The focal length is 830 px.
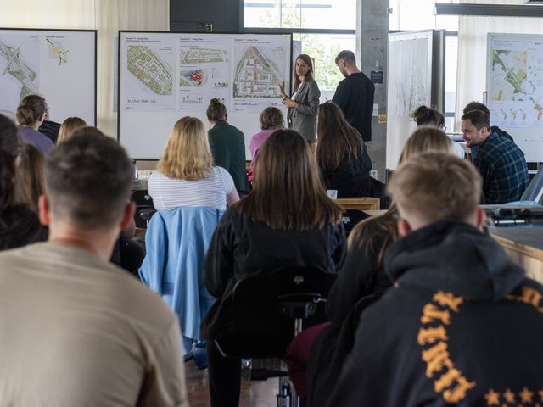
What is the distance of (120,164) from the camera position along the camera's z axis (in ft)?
4.69

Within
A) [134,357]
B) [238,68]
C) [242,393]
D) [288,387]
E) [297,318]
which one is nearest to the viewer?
[134,357]

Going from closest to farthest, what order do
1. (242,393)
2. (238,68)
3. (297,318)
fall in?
1. (297,318)
2. (242,393)
3. (238,68)

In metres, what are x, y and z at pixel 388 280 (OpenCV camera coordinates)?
(0.30, 0.20, 2.15)

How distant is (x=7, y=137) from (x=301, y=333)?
1107 millimetres

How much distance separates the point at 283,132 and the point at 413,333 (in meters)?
1.58

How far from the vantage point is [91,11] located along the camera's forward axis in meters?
10.1

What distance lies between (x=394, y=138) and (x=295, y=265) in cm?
795

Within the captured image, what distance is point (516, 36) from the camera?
9047mm

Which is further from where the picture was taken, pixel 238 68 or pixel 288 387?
pixel 238 68

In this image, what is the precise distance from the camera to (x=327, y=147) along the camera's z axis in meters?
5.62

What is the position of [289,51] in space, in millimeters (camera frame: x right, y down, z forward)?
(181, -1509, 8203)

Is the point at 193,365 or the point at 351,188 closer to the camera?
the point at 193,365

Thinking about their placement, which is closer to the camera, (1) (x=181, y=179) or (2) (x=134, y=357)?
(2) (x=134, y=357)

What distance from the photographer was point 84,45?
28.1 ft

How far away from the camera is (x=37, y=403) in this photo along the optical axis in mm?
1276

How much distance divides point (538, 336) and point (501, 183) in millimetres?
3886

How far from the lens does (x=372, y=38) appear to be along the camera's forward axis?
952 centimetres

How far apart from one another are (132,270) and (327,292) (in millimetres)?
1416

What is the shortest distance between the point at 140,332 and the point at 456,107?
10.1 m

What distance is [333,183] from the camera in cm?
568

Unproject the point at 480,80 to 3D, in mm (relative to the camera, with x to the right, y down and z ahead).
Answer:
(2755, -1626, 10906)

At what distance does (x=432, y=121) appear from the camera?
630cm
